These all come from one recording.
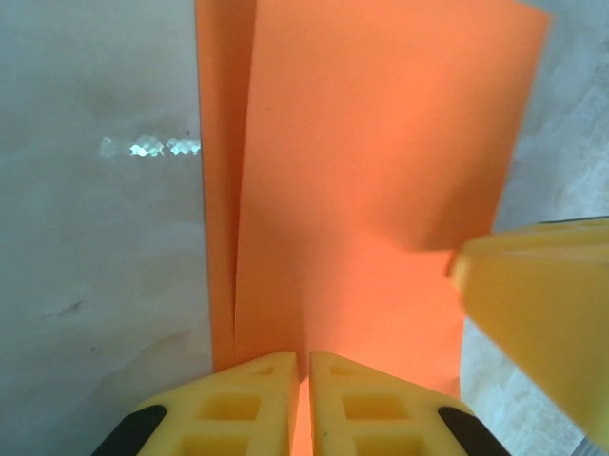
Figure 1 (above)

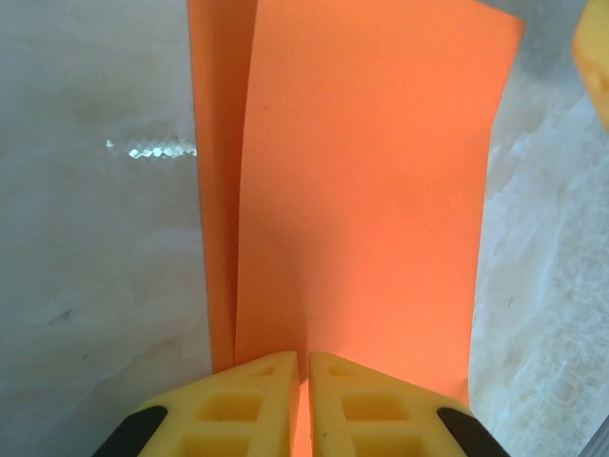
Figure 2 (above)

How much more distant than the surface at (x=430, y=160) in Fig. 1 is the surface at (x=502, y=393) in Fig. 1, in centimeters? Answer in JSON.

{"answer_cm": 8.5}

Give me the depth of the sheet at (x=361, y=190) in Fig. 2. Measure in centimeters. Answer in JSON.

{"answer_cm": 9.3}

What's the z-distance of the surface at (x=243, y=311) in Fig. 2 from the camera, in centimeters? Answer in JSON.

{"answer_cm": 8.1}

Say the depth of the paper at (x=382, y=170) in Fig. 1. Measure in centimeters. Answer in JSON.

{"answer_cm": 9.5}

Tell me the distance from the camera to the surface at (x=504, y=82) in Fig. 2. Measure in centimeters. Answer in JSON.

{"answer_cm": 12.2}

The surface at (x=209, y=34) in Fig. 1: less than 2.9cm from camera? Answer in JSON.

{"answer": false}

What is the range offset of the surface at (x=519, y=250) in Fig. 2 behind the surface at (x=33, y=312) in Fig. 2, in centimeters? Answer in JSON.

{"answer_cm": 10.3}

